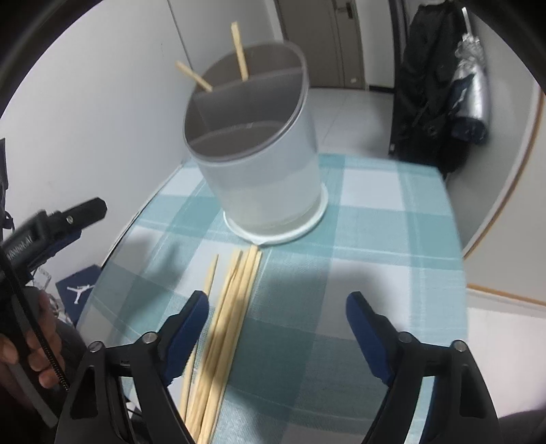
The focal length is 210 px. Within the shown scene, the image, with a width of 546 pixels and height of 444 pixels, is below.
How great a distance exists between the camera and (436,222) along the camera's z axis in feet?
0.599

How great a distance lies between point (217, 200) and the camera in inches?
10.71

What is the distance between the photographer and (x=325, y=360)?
133mm

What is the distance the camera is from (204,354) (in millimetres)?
146

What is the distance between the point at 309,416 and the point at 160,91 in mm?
1334

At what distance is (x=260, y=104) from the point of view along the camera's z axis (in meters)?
0.153

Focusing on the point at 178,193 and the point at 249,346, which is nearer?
the point at 249,346

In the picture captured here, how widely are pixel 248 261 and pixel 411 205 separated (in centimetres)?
19.0

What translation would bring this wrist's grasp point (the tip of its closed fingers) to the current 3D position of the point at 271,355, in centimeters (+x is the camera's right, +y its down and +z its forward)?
(-0.7, 5.4, 1.3)

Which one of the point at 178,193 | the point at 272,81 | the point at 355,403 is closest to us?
the point at 355,403

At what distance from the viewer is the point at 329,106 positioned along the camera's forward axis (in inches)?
59.67

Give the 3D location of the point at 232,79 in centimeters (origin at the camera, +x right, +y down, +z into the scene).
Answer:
(-4.6, -15.4, 16.0)

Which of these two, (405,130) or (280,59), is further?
(405,130)

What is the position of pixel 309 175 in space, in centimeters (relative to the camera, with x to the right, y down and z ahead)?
(2.4, -5.1, 16.6)

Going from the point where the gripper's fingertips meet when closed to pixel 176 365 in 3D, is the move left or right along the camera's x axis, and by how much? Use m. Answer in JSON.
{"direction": "left", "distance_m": 0.042}

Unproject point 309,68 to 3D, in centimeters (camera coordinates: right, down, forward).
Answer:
(34.6, -193.3, 181.6)

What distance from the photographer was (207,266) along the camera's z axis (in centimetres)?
20.7

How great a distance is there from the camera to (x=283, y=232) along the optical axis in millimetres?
196

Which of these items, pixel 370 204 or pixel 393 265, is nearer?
pixel 393 265

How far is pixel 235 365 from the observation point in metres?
0.140

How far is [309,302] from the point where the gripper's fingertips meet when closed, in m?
0.046

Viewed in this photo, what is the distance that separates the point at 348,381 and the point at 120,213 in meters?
1.129

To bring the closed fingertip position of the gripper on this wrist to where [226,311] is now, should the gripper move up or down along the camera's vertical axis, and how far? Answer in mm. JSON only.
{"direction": "down", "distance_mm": 27}

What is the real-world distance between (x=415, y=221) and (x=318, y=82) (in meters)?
2.518

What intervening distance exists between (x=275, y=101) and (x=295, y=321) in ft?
0.592

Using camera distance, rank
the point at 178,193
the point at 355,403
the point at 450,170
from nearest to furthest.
the point at 355,403, the point at 178,193, the point at 450,170
